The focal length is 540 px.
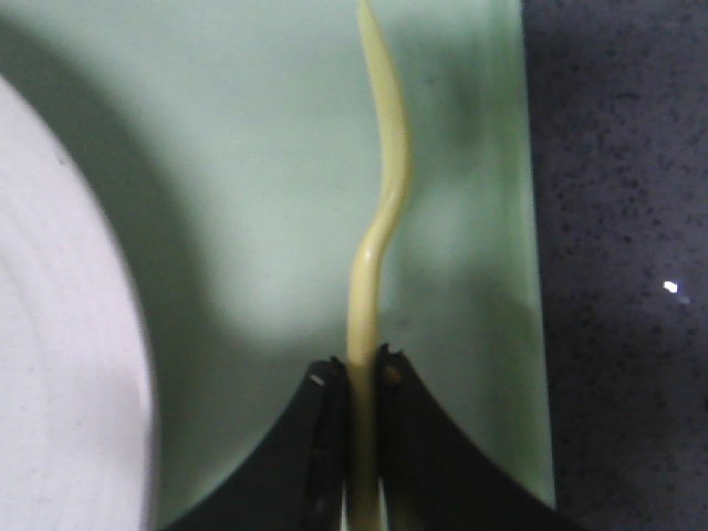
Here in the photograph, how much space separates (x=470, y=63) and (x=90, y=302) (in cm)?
11.1

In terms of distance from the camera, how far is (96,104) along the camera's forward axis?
0.146 metres

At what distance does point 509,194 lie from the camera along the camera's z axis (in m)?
0.139

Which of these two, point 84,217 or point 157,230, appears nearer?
point 84,217

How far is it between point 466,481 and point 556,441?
80mm

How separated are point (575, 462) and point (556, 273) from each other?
4.8 cm

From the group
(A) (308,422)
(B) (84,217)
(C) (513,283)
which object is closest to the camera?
(A) (308,422)

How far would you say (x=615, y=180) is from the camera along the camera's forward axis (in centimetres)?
14.3

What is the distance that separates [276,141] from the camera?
0.144m

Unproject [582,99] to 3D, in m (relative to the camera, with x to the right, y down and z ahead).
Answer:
(0.061, -0.040, 0.144)

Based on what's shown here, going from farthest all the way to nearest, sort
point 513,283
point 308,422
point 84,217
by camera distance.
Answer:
point 513,283 → point 84,217 → point 308,422

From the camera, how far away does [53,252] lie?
5.12 inches

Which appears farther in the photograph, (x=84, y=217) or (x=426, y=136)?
(x=426, y=136)

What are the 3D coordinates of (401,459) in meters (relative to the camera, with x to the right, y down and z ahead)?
(0.008, 0.032, 0.086)

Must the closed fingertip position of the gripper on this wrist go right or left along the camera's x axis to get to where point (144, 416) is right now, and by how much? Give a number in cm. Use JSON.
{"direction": "left", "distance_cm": 4.7}

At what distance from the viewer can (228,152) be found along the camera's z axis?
0.144 m

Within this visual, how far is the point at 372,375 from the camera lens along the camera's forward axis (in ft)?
0.373

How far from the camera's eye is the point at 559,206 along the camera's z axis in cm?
14.3

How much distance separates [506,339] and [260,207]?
7.2cm

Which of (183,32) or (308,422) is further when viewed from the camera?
(183,32)

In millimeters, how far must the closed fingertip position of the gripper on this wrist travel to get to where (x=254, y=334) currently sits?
39

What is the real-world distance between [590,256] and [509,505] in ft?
0.305

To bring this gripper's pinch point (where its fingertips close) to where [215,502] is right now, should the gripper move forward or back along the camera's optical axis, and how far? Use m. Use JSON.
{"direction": "back", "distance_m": 0.050}

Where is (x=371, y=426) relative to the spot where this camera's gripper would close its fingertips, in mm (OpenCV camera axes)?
(1, 2, -11)

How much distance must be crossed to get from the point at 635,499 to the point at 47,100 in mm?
184

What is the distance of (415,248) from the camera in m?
0.141

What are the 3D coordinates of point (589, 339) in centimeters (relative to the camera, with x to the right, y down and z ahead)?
(6.1, 2.2, 14.0)
